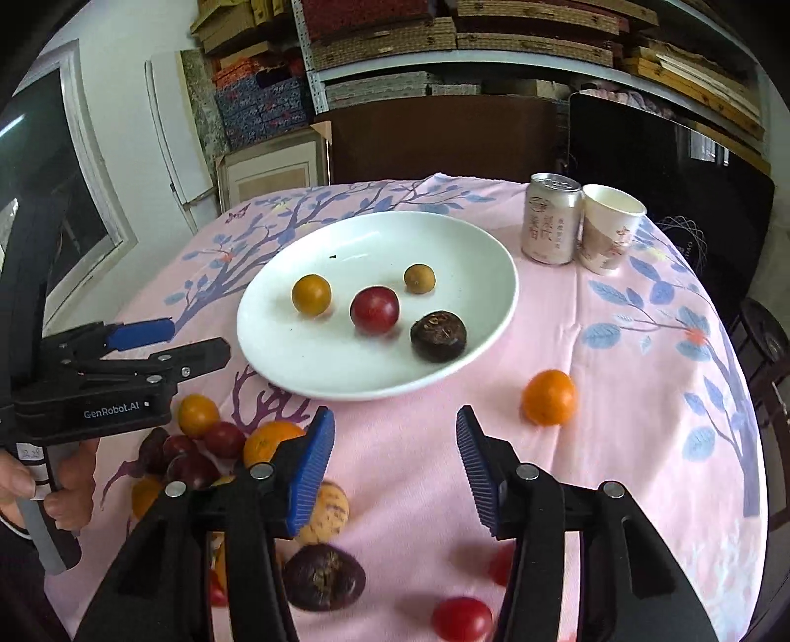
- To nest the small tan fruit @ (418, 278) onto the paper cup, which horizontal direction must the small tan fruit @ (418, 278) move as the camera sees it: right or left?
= right
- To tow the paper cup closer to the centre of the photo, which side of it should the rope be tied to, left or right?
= left
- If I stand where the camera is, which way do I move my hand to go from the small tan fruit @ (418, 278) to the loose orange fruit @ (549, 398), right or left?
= right
